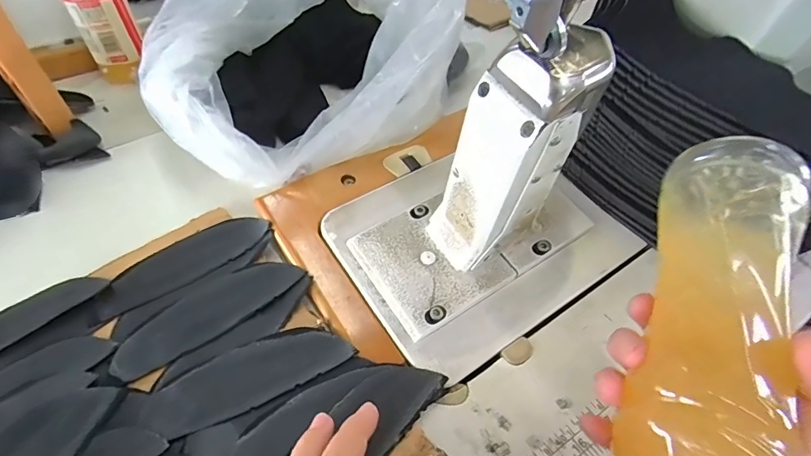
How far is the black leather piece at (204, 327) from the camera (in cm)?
33.6
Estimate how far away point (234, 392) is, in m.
0.304
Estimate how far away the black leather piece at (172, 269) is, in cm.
36.8
